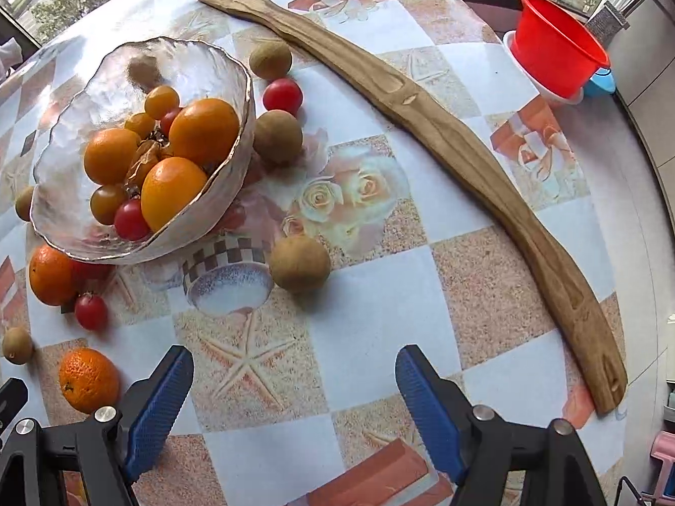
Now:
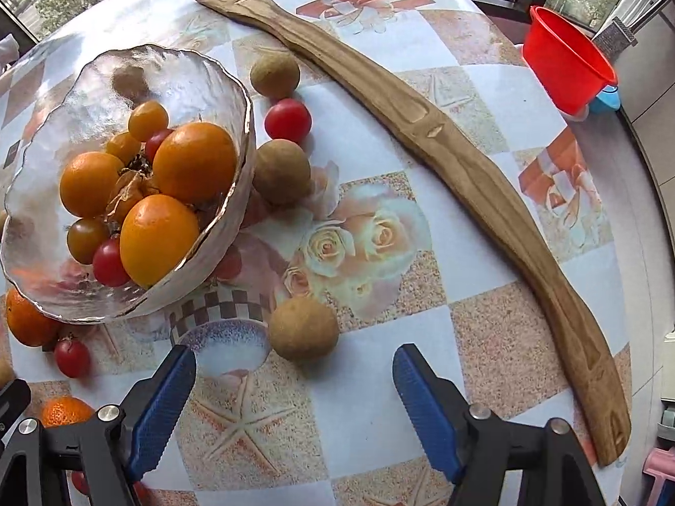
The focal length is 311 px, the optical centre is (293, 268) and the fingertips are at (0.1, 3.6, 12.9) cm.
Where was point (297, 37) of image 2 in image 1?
[289, 28]
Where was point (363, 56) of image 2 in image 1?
[347, 41]
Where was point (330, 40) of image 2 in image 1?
[318, 29]
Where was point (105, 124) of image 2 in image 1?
[122, 107]
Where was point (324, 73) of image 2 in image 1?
[313, 57]
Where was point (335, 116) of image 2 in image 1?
[324, 93]
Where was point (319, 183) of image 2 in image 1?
[311, 147]
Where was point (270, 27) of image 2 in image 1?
[265, 20]
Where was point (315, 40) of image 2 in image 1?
[305, 30]
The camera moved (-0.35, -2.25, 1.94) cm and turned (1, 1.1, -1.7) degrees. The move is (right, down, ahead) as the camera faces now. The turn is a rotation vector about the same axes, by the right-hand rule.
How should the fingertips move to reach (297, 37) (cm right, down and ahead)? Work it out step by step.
Same point in image 1: (289, 28)
Lens distortion: too large to triangulate
Estimated depth ≈ 14.4 cm
Right of the camera ≈ 0.3 cm
Down from the camera ≈ -13.4 cm
From the fingertips = (right, down, depth) − fingertips = (0.3, -13.4, 14.4) − (0.1, 3.6, 12.9) = (0.2, -17.0, 1.5) cm
Between the fingers? no
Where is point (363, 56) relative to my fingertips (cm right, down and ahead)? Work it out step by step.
Same point in image 1: (347, 41)
Lens distortion: significant, but it mostly cancels in the depth
Without the rotation = (347, 41) rotated by (-1, -1.1, 1.7) degrees = (347, 52)
Disparity in x = 347 − 363 = -16 px
Pixels from centre = 347 − 293 = 54 px
Depth = (focal length × move right − pixels from centre × move ahead) / disparity = (311 × (-0.35) − 54 × 1.94) / (-16) = (-108.85 − 104.76) / (-16) = -213.61 / (-16) = 13.4 cm
Right of the camera ≈ 3.8 cm
Down from the camera ≈ -11.3 cm
From the fingertips = (right, down, depth) − fingertips = (3.8, -11.3, 13.4) − (0.1, 3.6, 12.9) = (3.7, -14.9, 0.5) cm
Between the fingers? no
